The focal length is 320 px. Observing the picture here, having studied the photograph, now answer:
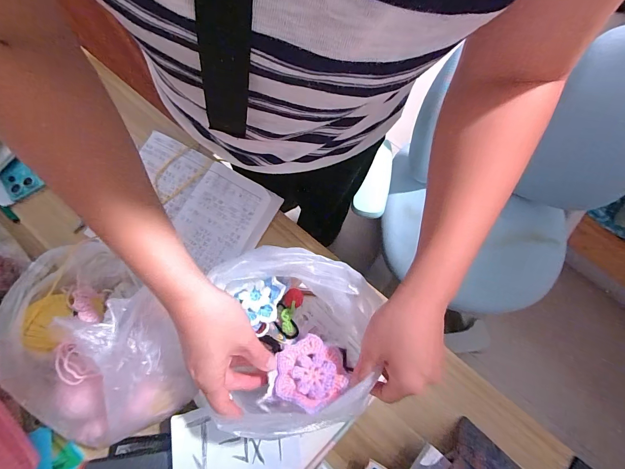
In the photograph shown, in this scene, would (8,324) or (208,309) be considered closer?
(208,309)

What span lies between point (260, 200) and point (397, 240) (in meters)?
0.36

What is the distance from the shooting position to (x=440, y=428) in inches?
17.50

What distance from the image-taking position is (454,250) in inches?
11.01

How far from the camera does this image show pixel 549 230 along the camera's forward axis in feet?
2.57

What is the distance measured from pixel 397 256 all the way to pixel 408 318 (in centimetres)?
44.3

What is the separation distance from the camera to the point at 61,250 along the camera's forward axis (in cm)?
45.1

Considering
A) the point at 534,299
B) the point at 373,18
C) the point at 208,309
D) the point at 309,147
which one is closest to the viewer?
the point at 373,18

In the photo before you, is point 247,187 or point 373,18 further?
point 247,187

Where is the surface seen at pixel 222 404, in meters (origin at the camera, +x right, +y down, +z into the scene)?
(-0.085, 0.162, 0.299)

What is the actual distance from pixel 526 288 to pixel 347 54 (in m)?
0.82

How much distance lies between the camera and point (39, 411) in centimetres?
37.7

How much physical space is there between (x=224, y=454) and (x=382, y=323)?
28.2 centimetres

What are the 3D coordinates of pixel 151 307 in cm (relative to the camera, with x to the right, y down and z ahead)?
(-18.1, 8.2, 35.4)

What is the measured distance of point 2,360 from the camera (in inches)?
14.95

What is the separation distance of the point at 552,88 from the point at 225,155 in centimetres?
33.6

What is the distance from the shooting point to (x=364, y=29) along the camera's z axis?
175mm

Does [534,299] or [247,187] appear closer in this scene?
[247,187]

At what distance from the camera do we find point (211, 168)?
1.732 ft

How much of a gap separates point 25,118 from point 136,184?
0.08 meters

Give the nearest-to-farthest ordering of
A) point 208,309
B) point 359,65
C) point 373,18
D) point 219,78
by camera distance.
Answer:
point 373,18
point 359,65
point 219,78
point 208,309

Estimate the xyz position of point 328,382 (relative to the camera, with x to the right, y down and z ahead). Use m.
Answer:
(0.017, 0.159, 0.340)

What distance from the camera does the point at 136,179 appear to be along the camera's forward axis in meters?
0.28
